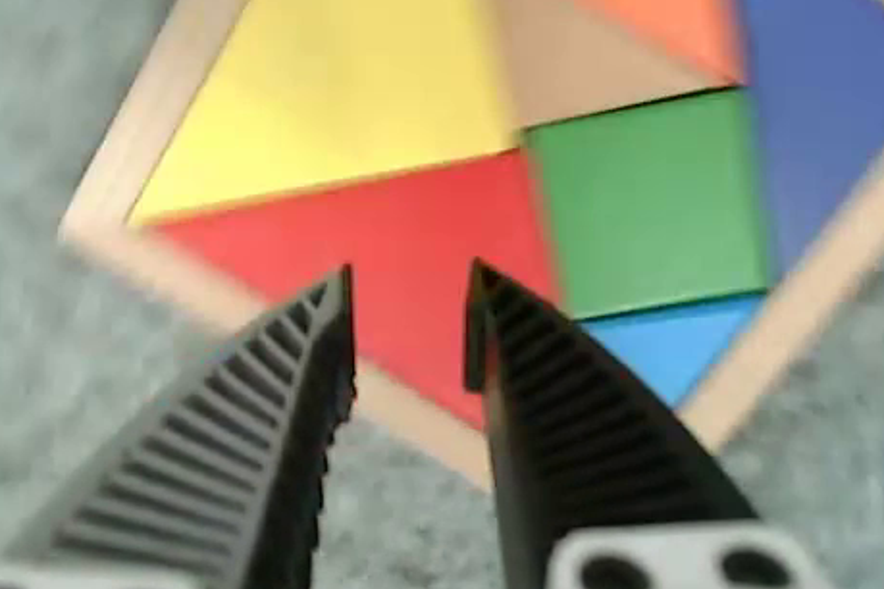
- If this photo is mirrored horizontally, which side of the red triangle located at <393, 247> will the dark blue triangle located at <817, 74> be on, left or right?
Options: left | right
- left
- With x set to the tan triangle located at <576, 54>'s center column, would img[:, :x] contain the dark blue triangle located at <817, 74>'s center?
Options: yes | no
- no
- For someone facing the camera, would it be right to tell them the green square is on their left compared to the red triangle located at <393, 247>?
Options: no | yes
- yes
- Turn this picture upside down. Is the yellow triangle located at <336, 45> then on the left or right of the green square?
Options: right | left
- right
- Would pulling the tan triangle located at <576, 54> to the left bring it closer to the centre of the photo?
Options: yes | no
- yes
